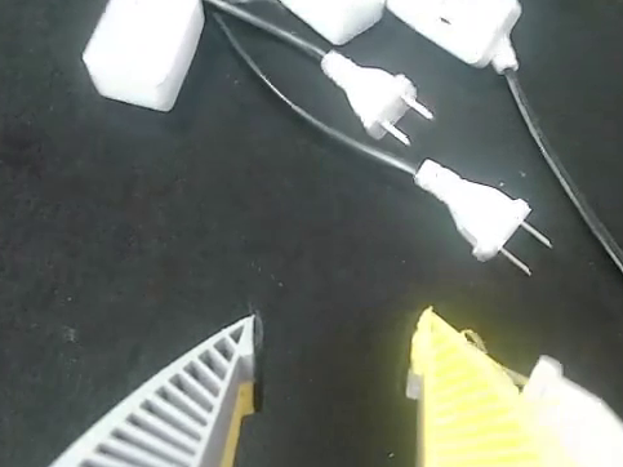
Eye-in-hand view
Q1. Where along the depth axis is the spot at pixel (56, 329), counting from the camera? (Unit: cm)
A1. 18.2 cm

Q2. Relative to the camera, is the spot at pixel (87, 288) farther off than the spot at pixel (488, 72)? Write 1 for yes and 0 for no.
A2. 0

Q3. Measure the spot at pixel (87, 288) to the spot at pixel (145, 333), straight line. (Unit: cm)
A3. 2.5 cm

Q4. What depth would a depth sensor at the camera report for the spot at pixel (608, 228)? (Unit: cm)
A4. 22.1 cm

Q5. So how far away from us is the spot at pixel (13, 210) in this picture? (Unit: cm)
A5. 19.9 cm

